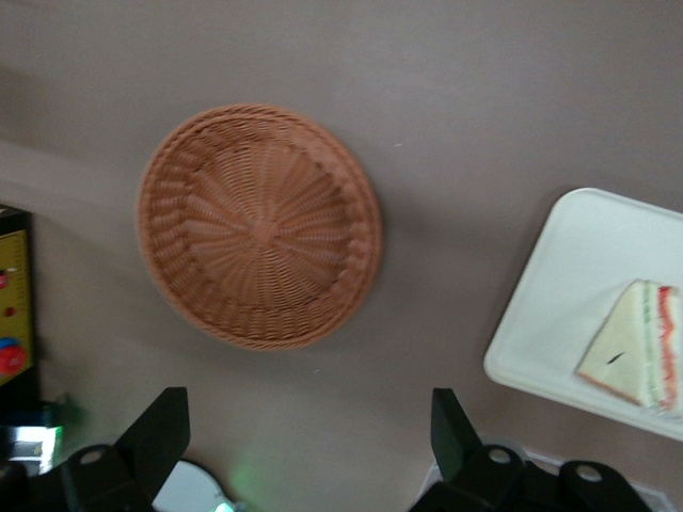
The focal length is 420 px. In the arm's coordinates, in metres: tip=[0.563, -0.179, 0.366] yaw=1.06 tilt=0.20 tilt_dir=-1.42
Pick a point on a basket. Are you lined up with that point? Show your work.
Basket: at (263, 224)
Going straight down, the gripper lands at: (377, 228)
Error right in the image: about -0.147 m
Error up in the image: about -0.006 m
Image right, in the arm's axes = (cos(yaw), sin(yaw)) = (cos(1.06), sin(1.06)) = (0.489, 0.872)
Image up, in the arm's axes = (-sin(yaw), cos(yaw)) = (-0.872, 0.489)
Move = error right * image right + error up * image up = -0.147 * (0.489, 0.872) + (-0.006) * (-0.872, 0.489) = (-0.067, -0.131) m
Goal = tip + move = (0.563, -0.179) + (-0.067, -0.131) = (0.496, -0.310) m
Distance to move = sqrt((-0.067)^2 + (-0.131)^2) = 0.147 m
Lined up (within 0.02 m)? 0.147 >= 0.02, so no
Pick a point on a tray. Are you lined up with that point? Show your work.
Tray: at (576, 287)
Going straight down, the gripper lands at: (377, 228)
Error right in the image: about 0.237 m
Error up in the image: about -0.078 m
Image right, in the arm's axes = (cos(yaw), sin(yaw)) = (cos(1.06), sin(1.06)) = (0.489, 0.872)
Image up, in the arm's axes = (-sin(yaw), cos(yaw)) = (-0.872, 0.489)
Move = error right * image right + error up * image up = 0.237 * (0.489, 0.872) + (-0.078) * (-0.872, 0.489) = (0.184, 0.169) m
Goal = tip + move = (0.563, -0.179) + (0.184, 0.169) = (0.747, -0.010) m
Distance to move = sqrt(0.184^2 + 0.169^2) = 0.250 m
Lined up (within 0.02 m)? 0.250 >= 0.02, so no
